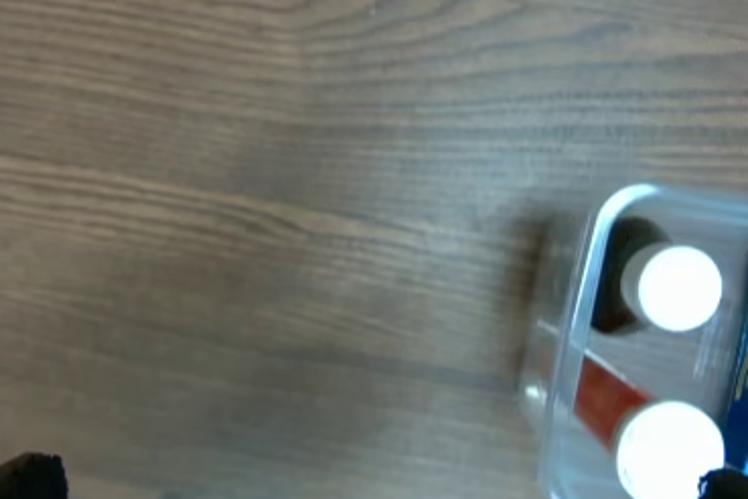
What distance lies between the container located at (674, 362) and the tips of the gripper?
29 centimeters.
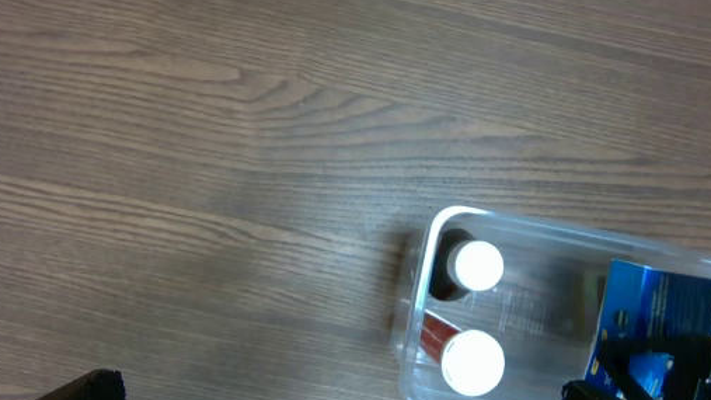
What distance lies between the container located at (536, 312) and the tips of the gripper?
34 centimeters.
